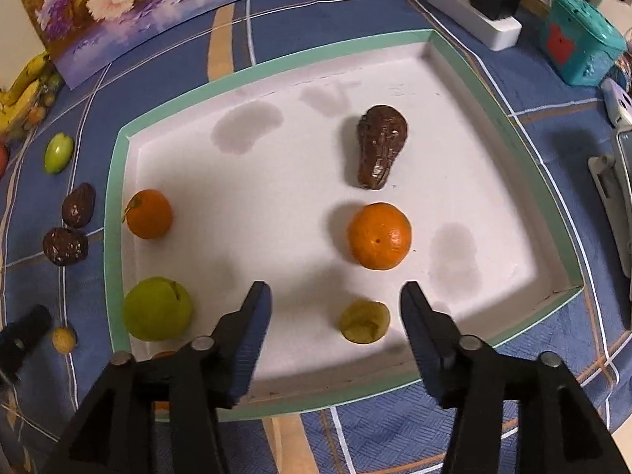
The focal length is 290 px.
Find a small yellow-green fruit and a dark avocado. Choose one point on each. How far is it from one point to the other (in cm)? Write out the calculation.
Small yellow-green fruit: at (364, 321), depth ≈ 13.7 cm
Dark avocado: at (378, 152), depth ≈ 16.6 cm
Offset in the image plane ≈ 9.1 cm
Depth offset = 16.6 - 13.7 = 2.9 cm
Total distance = √(offset in the image plane² + depth offset²) = √(9.1² + 2.9²) = 9.6 cm
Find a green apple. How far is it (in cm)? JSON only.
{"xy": [157, 308], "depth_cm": 13.5}
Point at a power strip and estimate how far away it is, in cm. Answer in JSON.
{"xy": [474, 13], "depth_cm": 22.2}
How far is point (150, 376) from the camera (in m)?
0.06
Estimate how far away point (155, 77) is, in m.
0.26
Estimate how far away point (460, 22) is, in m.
0.25
